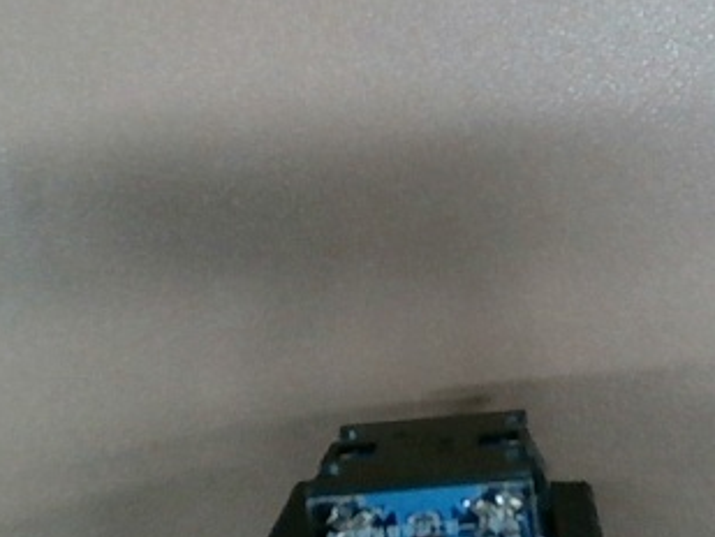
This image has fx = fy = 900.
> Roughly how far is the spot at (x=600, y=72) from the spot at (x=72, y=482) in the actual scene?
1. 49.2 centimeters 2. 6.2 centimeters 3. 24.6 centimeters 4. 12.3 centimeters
4. 12.3 centimeters
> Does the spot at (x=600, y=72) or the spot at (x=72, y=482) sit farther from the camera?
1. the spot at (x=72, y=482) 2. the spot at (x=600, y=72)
1. the spot at (x=72, y=482)
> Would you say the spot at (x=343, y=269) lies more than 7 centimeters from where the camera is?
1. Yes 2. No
1. Yes
